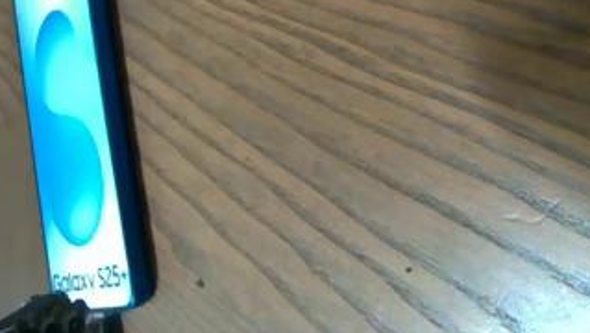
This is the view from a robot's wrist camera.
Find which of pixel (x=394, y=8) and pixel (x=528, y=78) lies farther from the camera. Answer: Pixel (x=394, y=8)
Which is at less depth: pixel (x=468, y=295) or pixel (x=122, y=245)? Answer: Pixel (x=468, y=295)
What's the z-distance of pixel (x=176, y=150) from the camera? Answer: Around 22.8 cm
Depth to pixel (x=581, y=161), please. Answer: Around 12.4 cm
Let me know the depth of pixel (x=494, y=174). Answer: Around 13.9 cm
